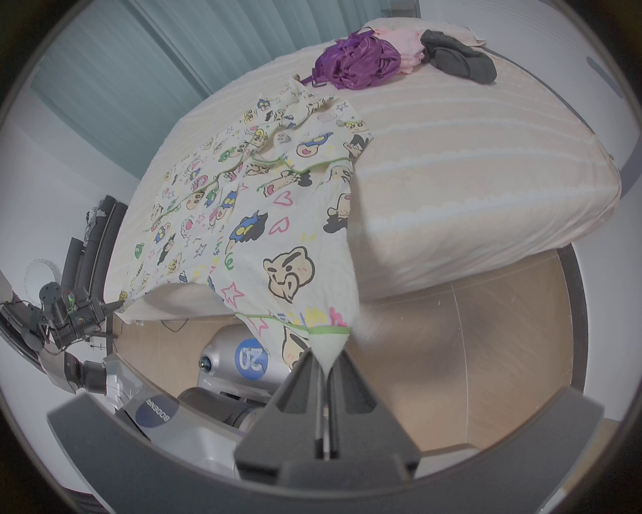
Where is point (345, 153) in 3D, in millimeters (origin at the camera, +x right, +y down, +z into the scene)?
(30, -125, 189)

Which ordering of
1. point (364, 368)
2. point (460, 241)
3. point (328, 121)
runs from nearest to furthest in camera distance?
point (460, 241)
point (328, 121)
point (364, 368)

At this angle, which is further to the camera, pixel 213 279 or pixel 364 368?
pixel 364 368

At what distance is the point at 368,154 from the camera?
0.210 metres

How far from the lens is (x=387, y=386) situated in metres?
0.444

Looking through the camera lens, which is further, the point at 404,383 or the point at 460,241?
the point at 404,383

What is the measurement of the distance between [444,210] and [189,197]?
0.453 m

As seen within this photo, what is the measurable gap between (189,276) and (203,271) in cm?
3.0

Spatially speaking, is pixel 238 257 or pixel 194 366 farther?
pixel 194 366

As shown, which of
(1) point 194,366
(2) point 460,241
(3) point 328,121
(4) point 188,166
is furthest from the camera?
(1) point 194,366

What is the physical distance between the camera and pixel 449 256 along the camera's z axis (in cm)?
18.7

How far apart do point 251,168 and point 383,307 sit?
52.3 cm

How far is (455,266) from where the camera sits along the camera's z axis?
215mm

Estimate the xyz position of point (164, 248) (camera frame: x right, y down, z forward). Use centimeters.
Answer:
(-30.0, -1.8, 26.1)

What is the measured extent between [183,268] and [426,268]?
1.037 feet

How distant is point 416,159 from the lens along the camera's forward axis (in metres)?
0.186

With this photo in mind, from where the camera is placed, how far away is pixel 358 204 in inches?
7.51

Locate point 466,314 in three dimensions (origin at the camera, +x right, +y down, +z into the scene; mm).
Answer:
(469, 184, 440)

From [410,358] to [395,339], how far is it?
77 mm

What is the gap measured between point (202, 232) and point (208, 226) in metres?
0.012

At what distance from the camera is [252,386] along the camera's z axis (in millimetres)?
319

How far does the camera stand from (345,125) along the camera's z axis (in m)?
0.231

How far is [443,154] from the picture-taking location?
177 millimetres
